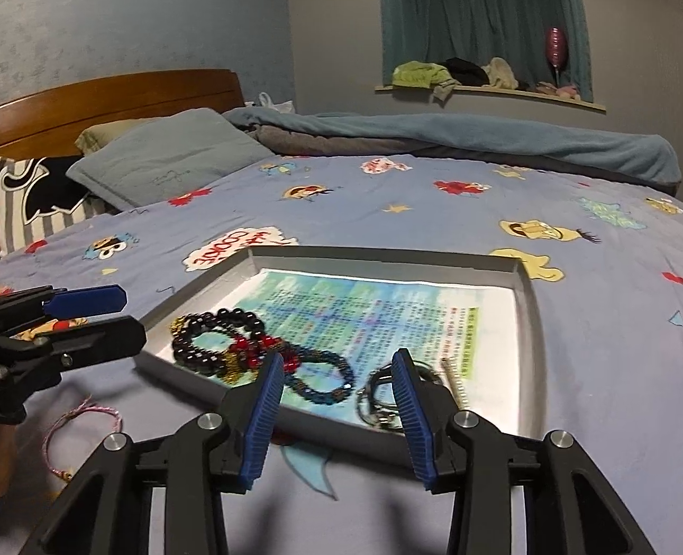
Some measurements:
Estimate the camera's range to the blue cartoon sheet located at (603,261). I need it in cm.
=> roughly 31 centimetres
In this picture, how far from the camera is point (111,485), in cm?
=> roughly 5 centimetres
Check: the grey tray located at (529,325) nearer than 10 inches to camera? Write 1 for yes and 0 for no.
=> 1
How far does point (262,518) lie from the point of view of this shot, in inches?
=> roughly 5 inches
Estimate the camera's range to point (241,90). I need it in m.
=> roughly 1.74 metres
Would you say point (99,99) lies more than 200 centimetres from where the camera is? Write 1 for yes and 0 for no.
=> 0
